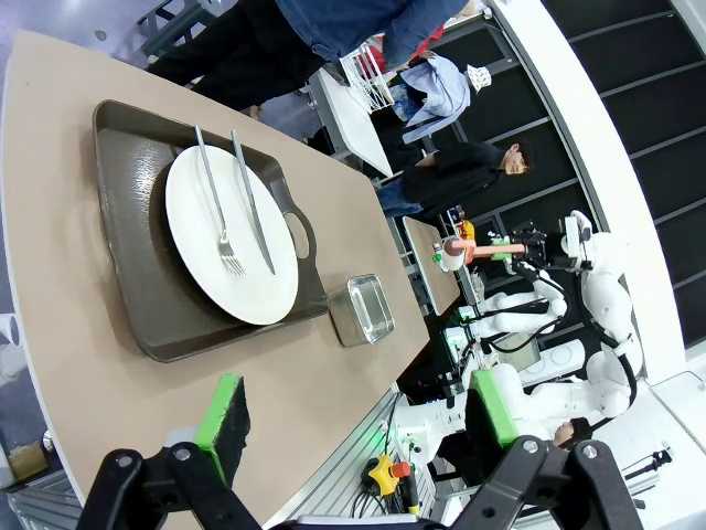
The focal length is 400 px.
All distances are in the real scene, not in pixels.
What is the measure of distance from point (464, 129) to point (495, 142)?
17.57 inches

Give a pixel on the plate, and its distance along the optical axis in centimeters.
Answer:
(196, 226), 45.0 centimeters

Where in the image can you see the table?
[66, 287]

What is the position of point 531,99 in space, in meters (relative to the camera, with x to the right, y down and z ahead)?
(2.313, -2.213, 4.511)

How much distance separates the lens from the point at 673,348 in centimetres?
372.5

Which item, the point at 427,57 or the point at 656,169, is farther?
the point at 656,169

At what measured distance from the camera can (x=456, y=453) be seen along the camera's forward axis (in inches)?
88.90

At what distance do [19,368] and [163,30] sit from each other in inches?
62.09

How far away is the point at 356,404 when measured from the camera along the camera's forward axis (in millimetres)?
680

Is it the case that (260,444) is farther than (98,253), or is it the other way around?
(260,444)

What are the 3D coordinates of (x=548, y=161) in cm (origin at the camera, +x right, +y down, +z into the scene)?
(249.6, -138.9, 455.3)

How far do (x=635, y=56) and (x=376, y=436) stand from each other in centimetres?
533.4

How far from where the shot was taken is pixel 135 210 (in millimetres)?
381

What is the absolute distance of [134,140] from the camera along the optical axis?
0.405 m

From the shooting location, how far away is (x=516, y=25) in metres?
4.182

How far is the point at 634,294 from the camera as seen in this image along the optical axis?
156.06 inches

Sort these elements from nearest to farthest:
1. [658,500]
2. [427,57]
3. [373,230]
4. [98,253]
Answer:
[98,253] → [373,230] → [658,500] → [427,57]

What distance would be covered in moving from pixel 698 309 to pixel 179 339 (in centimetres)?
547.1

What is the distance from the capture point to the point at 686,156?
137.82 inches
